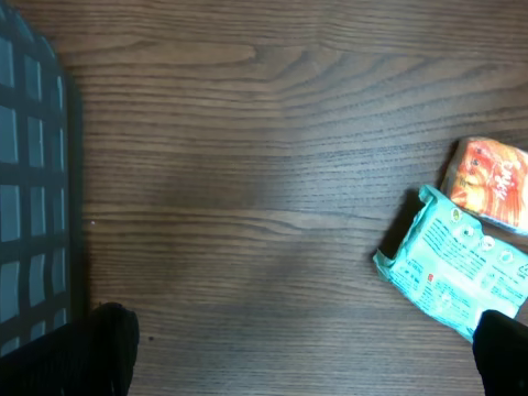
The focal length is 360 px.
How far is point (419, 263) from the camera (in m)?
0.24
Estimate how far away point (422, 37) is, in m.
0.27
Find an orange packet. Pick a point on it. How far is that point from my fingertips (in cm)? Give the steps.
Where the fingertips would meet: at (299, 325), depth ≈ 9.5 cm
Orange packet: at (507, 186), depth ≈ 25.0 cm
Forward = object depth − fingertip depth = 25.0 − 9.5 = 15.5 cm
Right of the fingertips ≈ 14.5 cm
Down from the fingertips ≈ -4.3 cm
Straight-line distance = √(forward² + right² + down²) = √(15.5² + 14.5² + (-4.3)²) = 21.7 cm
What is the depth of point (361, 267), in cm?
27.1
